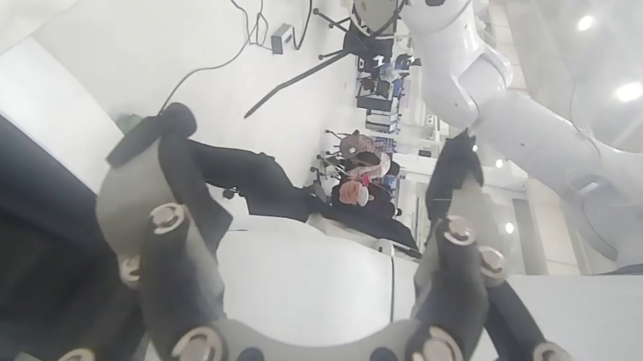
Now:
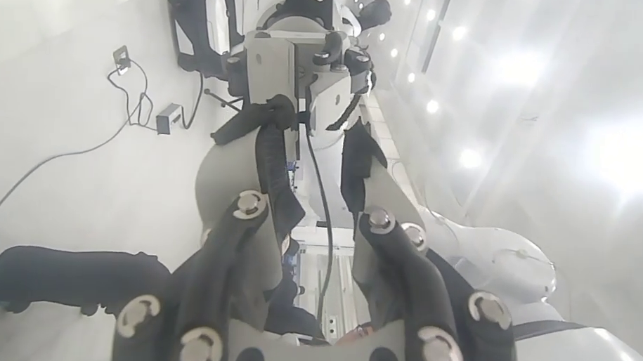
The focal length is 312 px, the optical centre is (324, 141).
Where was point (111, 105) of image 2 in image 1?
[234, 25]
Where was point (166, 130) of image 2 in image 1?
[279, 50]
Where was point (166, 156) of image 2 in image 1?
[280, 74]
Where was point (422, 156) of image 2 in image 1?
[558, 86]
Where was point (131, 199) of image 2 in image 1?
[253, 112]
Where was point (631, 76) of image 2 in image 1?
out of view
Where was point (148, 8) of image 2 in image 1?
out of view
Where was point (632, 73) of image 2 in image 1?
out of view
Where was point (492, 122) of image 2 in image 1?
out of view
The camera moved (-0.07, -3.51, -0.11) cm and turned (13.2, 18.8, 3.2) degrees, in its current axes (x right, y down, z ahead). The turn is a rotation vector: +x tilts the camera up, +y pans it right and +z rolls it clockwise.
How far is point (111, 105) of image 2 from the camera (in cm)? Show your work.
In image 1: (234, 25)
Lens distortion: small
With the camera's turn undone = (234, 25) rotated by (-13.2, -18.8, -3.2) degrees = (111, 99)
Parallax in y = 99 - 105 = -6 px, too small to triangulate
Depth by eye ≈ 151.5 cm
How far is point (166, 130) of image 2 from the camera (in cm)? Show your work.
In image 1: (279, 50)
Lens distortion: small
With the camera's turn undone = (279, 50) rotated by (-13.2, -18.8, -3.2) degrees = (165, 125)
Parallax in y = 125 - 130 = -5 px, too small to triangulate
Depth by eye ≈ 211.3 cm
